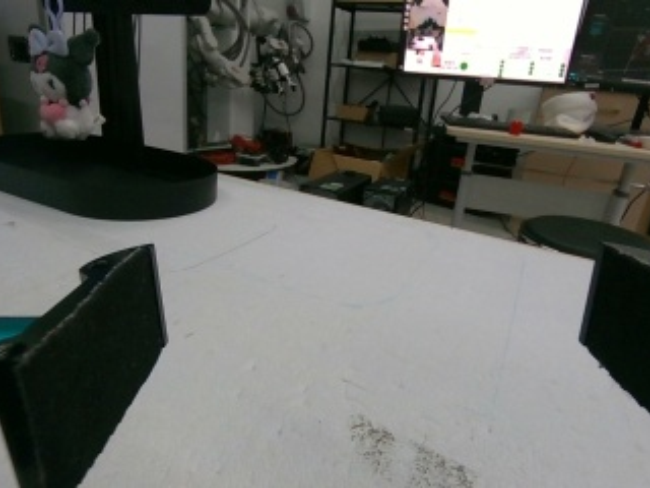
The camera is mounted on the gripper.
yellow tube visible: No.
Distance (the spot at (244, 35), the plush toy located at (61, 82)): 2696 mm.
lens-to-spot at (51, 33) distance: 472 mm.
